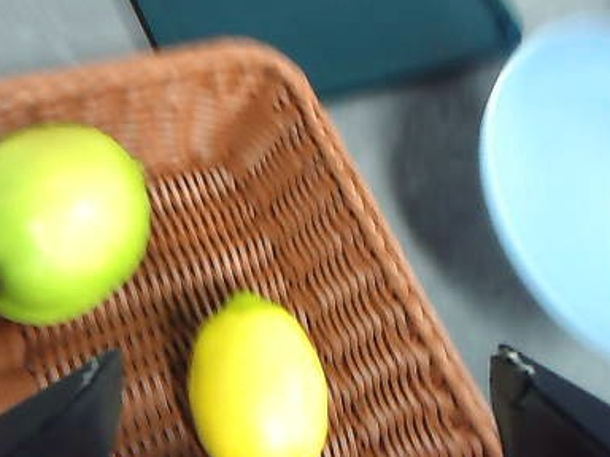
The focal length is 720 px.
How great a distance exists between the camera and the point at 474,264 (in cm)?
42.7

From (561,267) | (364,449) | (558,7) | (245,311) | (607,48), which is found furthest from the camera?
(558,7)

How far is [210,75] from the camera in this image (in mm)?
347

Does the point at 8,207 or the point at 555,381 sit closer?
the point at 555,381

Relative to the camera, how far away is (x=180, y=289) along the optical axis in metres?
0.346

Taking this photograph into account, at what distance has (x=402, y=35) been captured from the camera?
0.481 metres

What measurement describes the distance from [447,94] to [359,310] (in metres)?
0.196

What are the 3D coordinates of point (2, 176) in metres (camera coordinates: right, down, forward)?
(-0.111, -0.019, 0.267)

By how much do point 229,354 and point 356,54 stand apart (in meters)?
0.244

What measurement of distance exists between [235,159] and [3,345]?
0.150 m

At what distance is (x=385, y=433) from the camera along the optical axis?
337 mm

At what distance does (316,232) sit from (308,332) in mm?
50

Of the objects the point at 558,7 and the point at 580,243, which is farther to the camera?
the point at 558,7

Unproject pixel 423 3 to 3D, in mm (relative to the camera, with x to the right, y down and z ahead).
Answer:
(82, -156, 501)

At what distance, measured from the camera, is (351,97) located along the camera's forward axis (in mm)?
446

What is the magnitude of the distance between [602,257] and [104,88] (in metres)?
0.305

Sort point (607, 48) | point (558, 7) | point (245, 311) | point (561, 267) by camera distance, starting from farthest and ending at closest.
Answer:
point (558, 7)
point (607, 48)
point (561, 267)
point (245, 311)

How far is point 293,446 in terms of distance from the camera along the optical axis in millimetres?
277

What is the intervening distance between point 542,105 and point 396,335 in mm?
201

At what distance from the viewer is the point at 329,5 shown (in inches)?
18.43

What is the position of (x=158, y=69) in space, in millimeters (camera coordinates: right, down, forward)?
(-67, -73, 330)

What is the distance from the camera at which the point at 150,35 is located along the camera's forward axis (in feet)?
1.331

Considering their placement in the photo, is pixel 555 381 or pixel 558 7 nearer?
pixel 555 381
